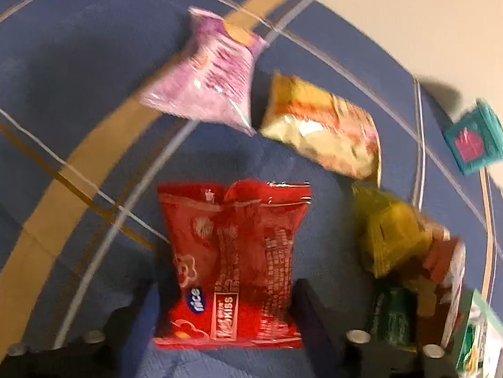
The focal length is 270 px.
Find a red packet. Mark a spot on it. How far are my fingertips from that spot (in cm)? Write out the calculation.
Where the fingertips would meet: pixel (222, 285), depth ≈ 13.1 cm
Red packet: pixel (229, 236), depth ≈ 11.1 cm
Forward = object depth − fingertip depth = 11.1 − 13.1 = -2.0 cm
Right of the fingertips ≈ 0.3 cm
Down from the fingertips ≈ -2.5 cm
Distance = √(forward² + right² + down²) = √((-2.0)² + 0.3² + (-2.5)²) = 3.2 cm
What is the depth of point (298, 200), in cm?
11.2
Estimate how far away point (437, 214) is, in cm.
21.5
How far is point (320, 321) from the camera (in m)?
0.084
